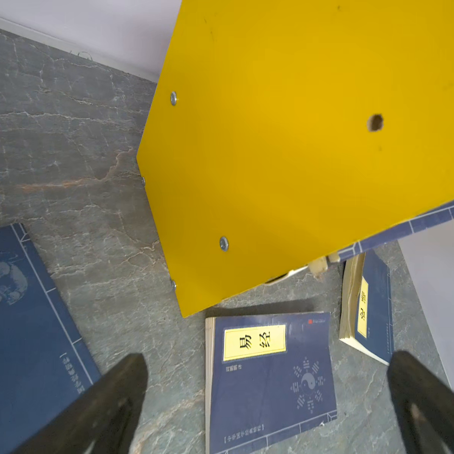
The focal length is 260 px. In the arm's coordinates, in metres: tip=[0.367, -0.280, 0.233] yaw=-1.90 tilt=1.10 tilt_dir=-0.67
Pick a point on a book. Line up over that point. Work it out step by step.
Book: pixel (269, 379)
Going straight down, the gripper lands at: (138, 380)
Offset right in the image ≈ 0.151 m
Offset up in the image ≈ 0.001 m
Image right, in the arm's axes = (cos(yaw), sin(yaw)) = (cos(-1.90), sin(-1.90)) = (-0.323, -0.946)
Image up, in the arm's axes = (-sin(yaw), cos(yaw)) = (0.946, -0.323)
Move = offset right * image right + offset up * image up = 0.151 * (-0.323, -0.946) + 0.001 * (0.946, -0.323) = (-0.048, -0.143) m
New position = tip + move = (0.367, -0.280) + (-0.048, -0.143) = (0.319, -0.423) m
Distance to move = sqrt((-0.048)^2 + (-0.143)^2) = 0.151 m
Lined up to begin with (within 0.02 m)? 0.151 >= 0.02, so no
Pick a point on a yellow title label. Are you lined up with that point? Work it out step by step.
Yellow title label: pixel (254, 341)
Going straight down, the gripper lands at: (138, 380)
Offset right in the image ≈ 0.126 m
Offset up in the image ≈ 0.040 m
Image right, in the arm's axes = (cos(yaw), sin(yaw)) = (cos(-1.90), sin(-1.90)) = (-0.323, -0.946)
Image up, in the arm's axes = (-sin(yaw), cos(yaw)) = (0.946, -0.323)
Move = offset right * image right + offset up * image up = 0.126 * (-0.323, -0.946) + 0.040 * (0.946, -0.323) = (-0.003, -0.132) m
New position = tip + move = (0.367, -0.280) + (-0.003, -0.132) = (0.364, -0.412) m
Distance to move = sqrt((-0.003)^2 + (-0.132)^2) = 0.132 m
Lined up (within 0.02 m)? 0.132 >= 0.02, so no
